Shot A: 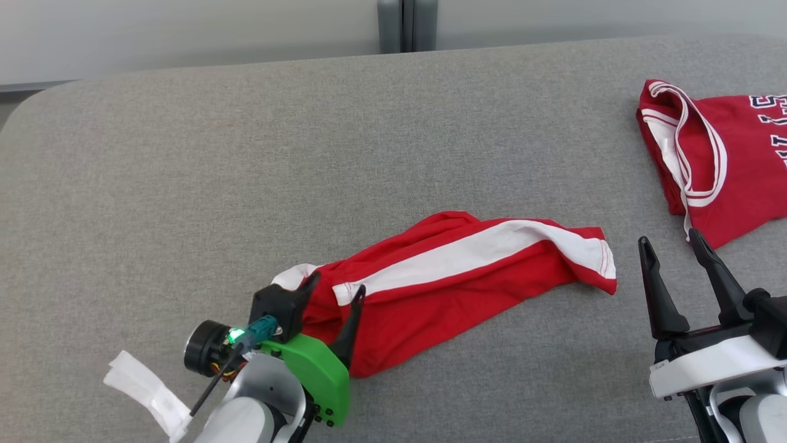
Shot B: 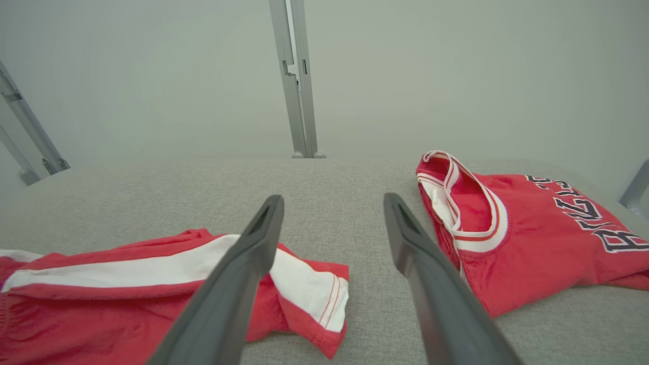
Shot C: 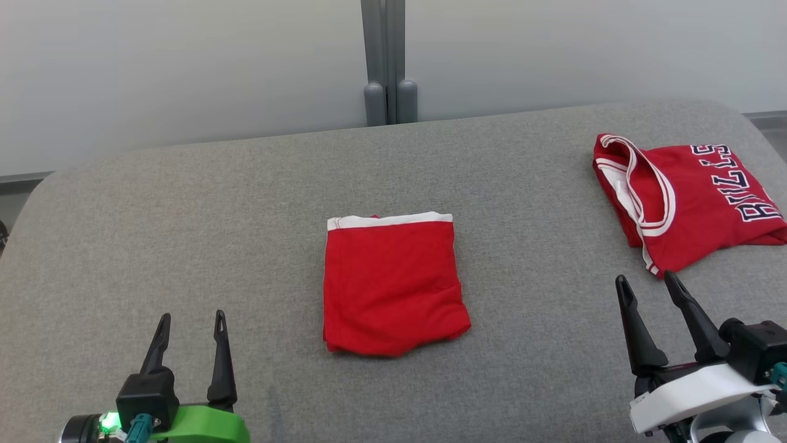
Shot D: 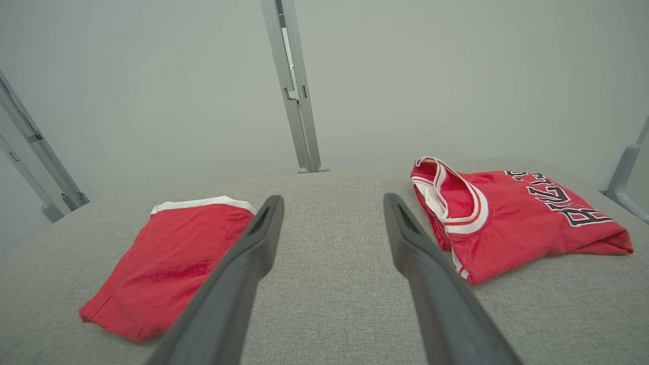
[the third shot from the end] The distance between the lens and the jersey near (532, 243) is 22.7 cm.
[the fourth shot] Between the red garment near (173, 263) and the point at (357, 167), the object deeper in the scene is the point at (357, 167).
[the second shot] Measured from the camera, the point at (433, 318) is 6.2 cm away.
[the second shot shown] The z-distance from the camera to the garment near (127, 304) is 20.1 cm.
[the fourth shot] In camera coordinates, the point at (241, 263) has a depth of 7.3 cm.
